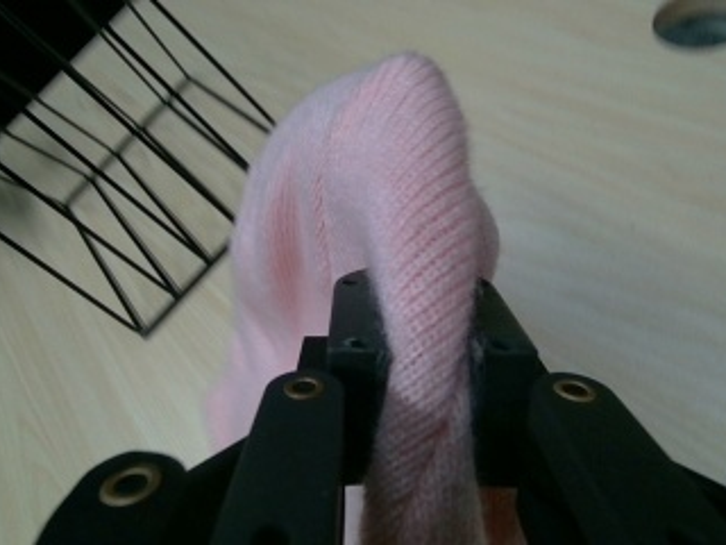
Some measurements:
Prompt: With the spot at pixel column 141, row 407 as zero, what's the depth of the rack located at column 94, row 185? A rough figure will do.
Response: 0.12 m

Prompt: Is it the case that the spot at pixel column 695, row 446 lies farther from the camera than the pink hat located at column 391, row 260?
Response: yes

Prompt: I'd like the distance from the camera to the spot at pixel column 187, row 375. A rough figure will do.
Response: 0.29 m

Prompt: What's the depth of the spot at pixel column 432, row 491 in this frame? A rough figure will do.
Response: 0.07 m

Prompt: If I'm looking through this camera, how far away is the spot at pixel column 649, row 323? A rough figure will do.
Response: 0.21 m

